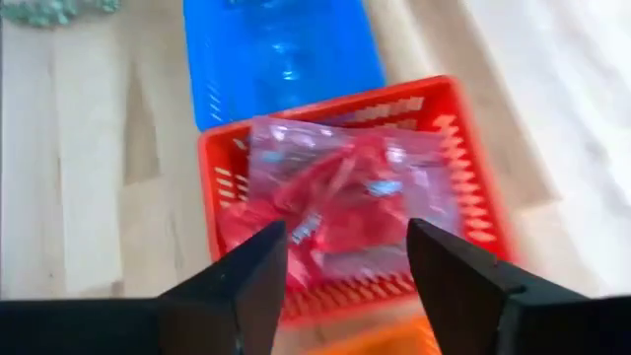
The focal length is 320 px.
Operator: Along the gripper frame's vertical axis, how far is the blue basket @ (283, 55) from where the gripper points? (in centimeters)
Robot: up by 5.8 cm
Operator: how much to nudge the hand left or right for the blue basket
(in centimeters)
Robot: left by 4.3 cm
